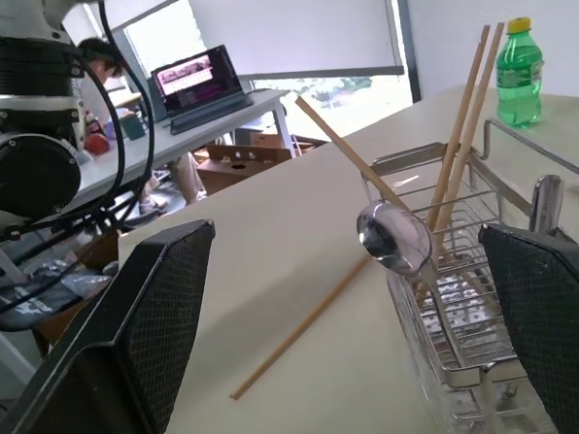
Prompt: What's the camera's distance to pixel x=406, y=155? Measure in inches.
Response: Around 11.7 inches

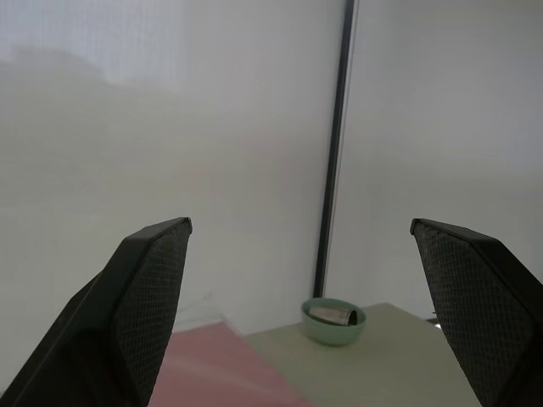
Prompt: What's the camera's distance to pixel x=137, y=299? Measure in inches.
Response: Around 2.6 inches

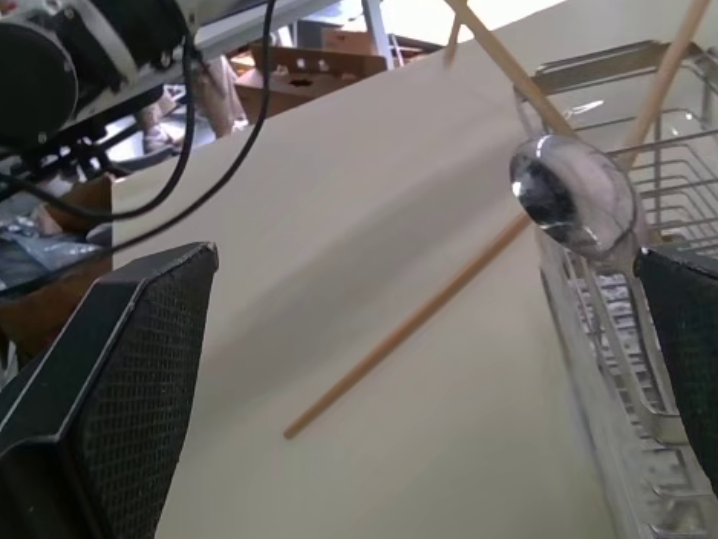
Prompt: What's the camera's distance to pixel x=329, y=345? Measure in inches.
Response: Around 16.0 inches

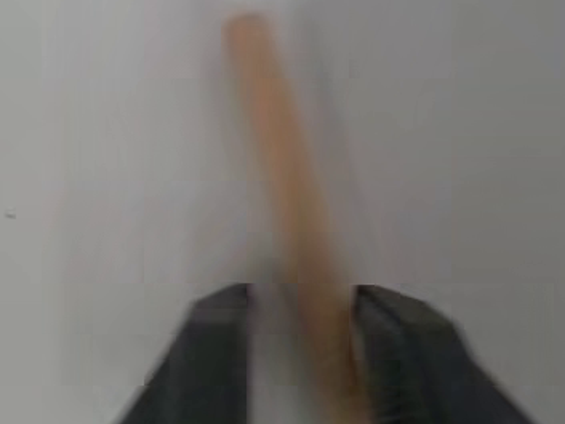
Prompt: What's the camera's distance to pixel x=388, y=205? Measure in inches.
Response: Around 4.3 inches

